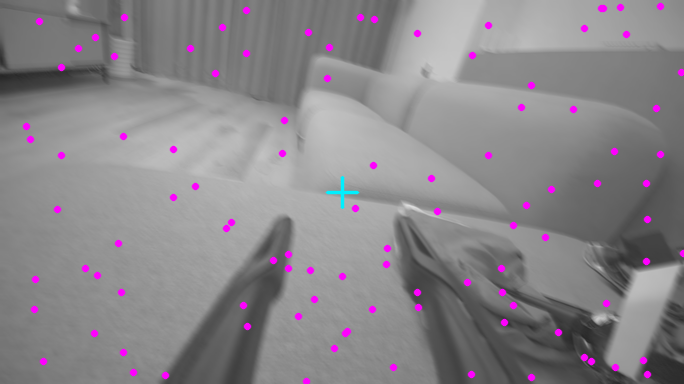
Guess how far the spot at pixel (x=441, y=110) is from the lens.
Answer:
Around 1.3 m.
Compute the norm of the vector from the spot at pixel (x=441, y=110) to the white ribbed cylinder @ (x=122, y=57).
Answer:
approx 2.9 m
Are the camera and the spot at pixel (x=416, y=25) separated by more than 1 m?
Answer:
Yes.
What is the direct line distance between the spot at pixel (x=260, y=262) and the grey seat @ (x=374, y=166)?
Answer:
0.6 m
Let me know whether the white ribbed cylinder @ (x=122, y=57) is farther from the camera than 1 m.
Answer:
Yes.
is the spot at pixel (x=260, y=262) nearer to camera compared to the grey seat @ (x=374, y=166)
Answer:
Yes.
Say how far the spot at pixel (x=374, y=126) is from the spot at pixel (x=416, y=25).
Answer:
I get 2.0 m.
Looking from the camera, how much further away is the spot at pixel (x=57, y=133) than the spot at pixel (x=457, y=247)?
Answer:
About 0.9 m.
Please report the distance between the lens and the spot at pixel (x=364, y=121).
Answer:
1.2 m or so.
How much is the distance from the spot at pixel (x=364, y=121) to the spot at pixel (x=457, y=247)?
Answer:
About 1.1 m apart.
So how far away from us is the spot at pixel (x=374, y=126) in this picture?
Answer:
Maybe 1.2 m.
